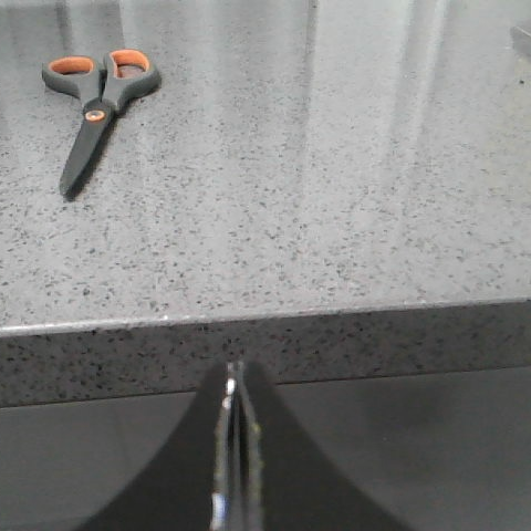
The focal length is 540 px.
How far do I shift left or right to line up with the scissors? left: 8.7 cm
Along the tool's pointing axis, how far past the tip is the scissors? roughly 28.6 cm
